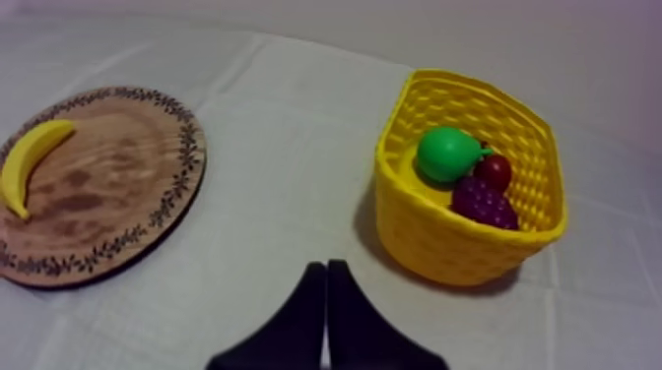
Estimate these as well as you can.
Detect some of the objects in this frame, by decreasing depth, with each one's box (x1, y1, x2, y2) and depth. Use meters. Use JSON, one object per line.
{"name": "red toy fruit", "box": [474, 154, 512, 193], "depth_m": 0.413}
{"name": "green toy pear", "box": [417, 127, 493, 183], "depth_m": 0.402}
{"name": "round wooden board", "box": [0, 87, 206, 287], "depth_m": 0.385}
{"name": "purple toy grapes", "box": [451, 176, 519, 230], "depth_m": 0.367}
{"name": "yellow banana", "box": [0, 120, 74, 219], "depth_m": 0.340}
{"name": "yellow basket", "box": [375, 70, 567, 285], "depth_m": 0.290}

